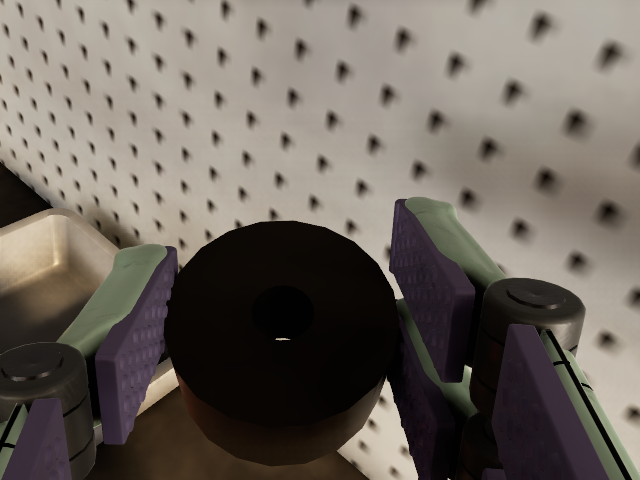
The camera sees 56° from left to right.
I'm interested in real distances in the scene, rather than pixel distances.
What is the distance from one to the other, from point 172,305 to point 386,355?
4.8 centimetres

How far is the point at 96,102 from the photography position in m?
0.493

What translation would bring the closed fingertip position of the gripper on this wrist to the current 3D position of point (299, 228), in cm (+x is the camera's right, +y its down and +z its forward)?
(0.3, -1.9, 1.8)

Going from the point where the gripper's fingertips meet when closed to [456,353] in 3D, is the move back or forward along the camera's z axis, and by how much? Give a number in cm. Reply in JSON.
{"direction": "back", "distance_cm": 3.0}

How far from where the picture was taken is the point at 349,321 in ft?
0.434

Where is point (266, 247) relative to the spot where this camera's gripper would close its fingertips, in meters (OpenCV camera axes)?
(-0.005, -0.015, 0.014)

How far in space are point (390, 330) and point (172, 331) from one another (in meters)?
0.047

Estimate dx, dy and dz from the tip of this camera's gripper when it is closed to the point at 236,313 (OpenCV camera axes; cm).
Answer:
(-1.1, 0.0, 0.3)

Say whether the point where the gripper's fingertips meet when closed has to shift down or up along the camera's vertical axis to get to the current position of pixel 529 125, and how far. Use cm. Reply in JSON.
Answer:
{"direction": "up", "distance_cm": 6.8}

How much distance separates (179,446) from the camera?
0.464 meters

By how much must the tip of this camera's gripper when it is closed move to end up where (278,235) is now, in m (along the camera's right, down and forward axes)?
(-0.002, -0.018, 0.016)

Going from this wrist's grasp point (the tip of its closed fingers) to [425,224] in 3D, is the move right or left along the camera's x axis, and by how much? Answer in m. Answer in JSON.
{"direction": "right", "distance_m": 0.029}

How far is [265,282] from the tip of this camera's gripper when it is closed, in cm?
1.1

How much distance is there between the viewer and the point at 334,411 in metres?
0.120

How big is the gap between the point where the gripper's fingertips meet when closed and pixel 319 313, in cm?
0.9

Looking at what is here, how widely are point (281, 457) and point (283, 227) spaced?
0.053 metres

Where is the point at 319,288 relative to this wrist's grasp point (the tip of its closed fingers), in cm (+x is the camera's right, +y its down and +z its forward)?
(0.8, -0.6, 0.8)

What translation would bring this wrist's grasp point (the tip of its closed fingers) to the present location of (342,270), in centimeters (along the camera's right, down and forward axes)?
(1.3, -0.9, 1.1)

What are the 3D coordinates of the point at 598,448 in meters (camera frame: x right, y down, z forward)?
(0.029, 0.021, 0.061)

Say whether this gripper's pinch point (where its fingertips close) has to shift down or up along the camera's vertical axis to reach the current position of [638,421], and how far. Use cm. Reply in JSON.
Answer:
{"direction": "down", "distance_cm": 7.3}
